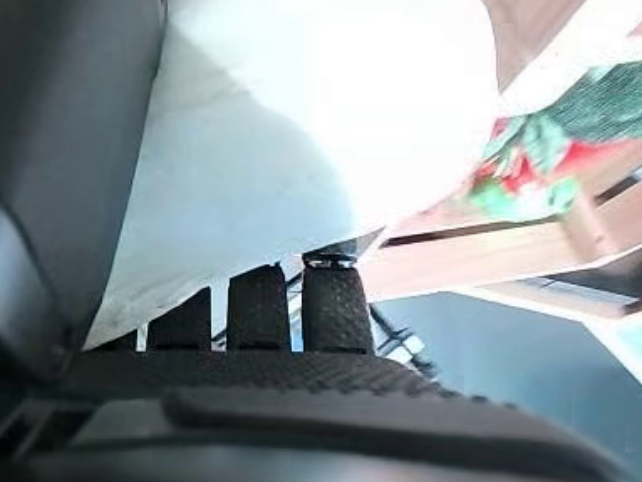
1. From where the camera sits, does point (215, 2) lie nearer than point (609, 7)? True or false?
True
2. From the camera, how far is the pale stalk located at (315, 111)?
~0.089 meters
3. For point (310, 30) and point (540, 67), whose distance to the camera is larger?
Point (540, 67)
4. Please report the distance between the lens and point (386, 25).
~0.089 meters
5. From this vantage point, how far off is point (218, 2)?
~0.080 meters
